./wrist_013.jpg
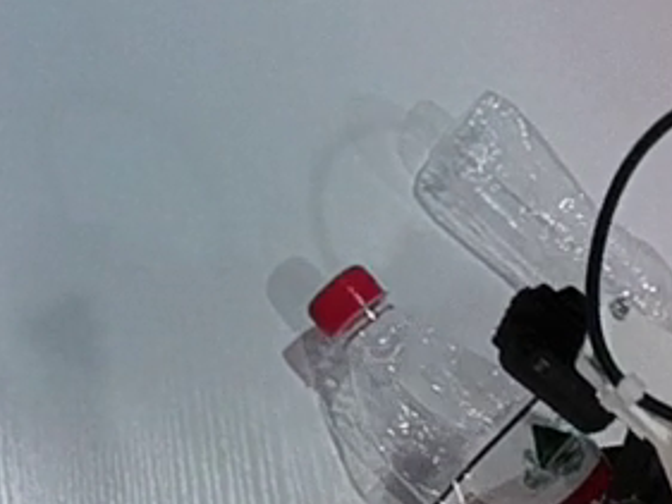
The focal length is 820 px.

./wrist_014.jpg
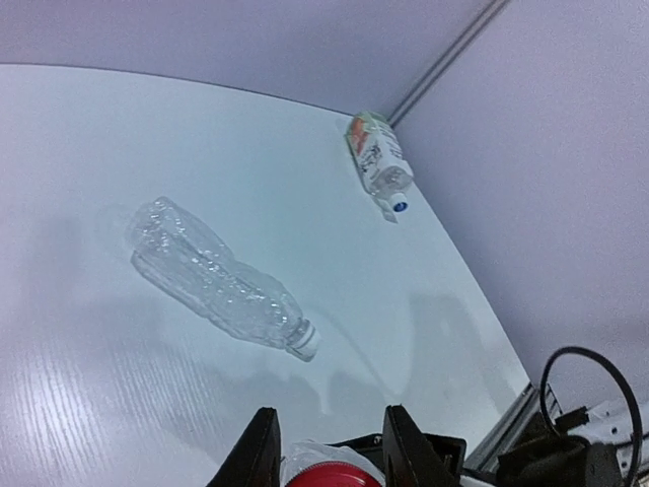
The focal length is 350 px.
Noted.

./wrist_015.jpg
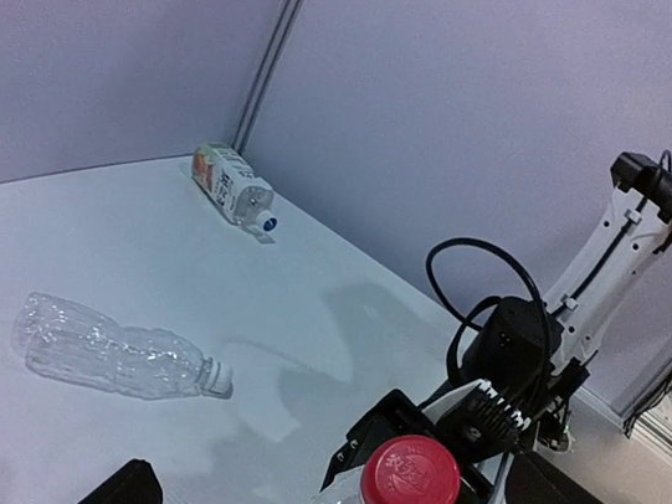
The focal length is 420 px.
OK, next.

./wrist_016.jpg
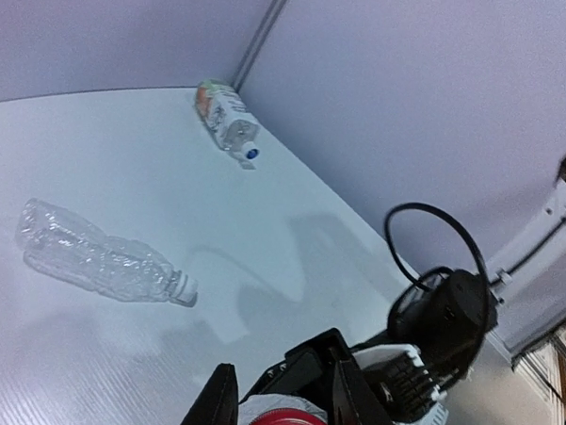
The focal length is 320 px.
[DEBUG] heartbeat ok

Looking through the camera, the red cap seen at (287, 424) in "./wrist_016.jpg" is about 0.081m away.
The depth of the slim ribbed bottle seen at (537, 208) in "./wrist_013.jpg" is 0.465m.
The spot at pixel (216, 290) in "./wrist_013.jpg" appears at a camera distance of 0.385m.
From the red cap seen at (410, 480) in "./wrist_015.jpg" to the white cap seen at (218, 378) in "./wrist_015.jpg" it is 0.311m.
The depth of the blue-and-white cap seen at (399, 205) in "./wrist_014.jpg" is 0.567m.
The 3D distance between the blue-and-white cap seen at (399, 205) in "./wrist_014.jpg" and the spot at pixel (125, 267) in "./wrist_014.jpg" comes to 0.426m.
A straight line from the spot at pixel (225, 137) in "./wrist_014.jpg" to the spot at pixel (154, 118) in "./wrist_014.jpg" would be 0.108m long.
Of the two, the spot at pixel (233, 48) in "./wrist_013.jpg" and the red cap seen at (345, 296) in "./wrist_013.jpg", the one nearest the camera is the red cap seen at (345, 296) in "./wrist_013.jpg".
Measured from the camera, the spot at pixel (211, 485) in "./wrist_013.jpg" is 0.337m away.
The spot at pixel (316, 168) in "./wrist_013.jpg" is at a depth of 0.447m.
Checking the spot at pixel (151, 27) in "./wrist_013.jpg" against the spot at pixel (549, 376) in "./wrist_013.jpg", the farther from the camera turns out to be the spot at pixel (151, 27) in "./wrist_013.jpg".
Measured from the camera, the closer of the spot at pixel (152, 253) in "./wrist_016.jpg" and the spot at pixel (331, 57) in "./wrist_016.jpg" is the spot at pixel (152, 253) in "./wrist_016.jpg".
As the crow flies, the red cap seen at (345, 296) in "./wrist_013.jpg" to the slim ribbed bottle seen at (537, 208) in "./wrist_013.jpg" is 0.151m.
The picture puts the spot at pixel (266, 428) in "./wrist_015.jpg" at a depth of 0.394m.
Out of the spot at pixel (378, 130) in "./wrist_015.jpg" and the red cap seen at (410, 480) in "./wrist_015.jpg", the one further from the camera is the spot at pixel (378, 130) in "./wrist_015.jpg".
